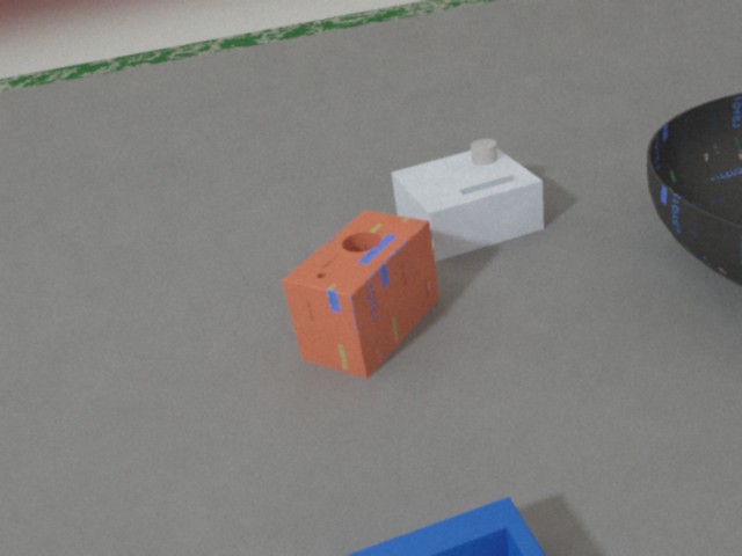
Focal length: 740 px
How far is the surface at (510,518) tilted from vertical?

About 90 degrees.

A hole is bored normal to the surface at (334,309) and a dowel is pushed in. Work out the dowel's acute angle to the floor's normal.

About 90 degrees.

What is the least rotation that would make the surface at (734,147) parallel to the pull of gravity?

About 33 degrees.

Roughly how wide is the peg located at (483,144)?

About 1.4 centimetres.

